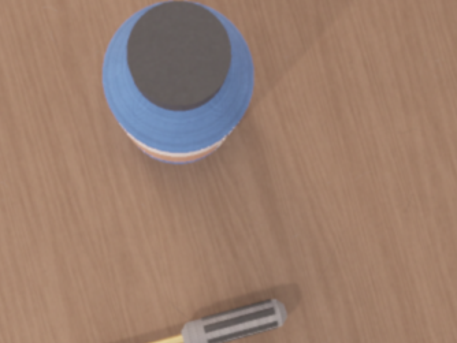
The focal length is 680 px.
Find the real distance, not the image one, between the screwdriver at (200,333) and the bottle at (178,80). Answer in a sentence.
The actual distance between the screwdriver at (200,333) and the bottle at (178,80) is close to 14 cm.

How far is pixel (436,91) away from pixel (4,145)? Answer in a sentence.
distance from pixel (436,91) to pixel (4,145) is roughly 20 cm

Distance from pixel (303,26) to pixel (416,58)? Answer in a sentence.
In the real scene, pixel (416,58) and pixel (303,26) are separated by 5 cm, point to point.

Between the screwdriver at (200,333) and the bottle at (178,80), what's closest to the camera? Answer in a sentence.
Between the screwdriver at (200,333) and the bottle at (178,80), the lens is nearest to the bottle.

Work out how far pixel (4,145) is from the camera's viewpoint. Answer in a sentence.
The distance from the camera to pixel (4,145) is 30 cm.

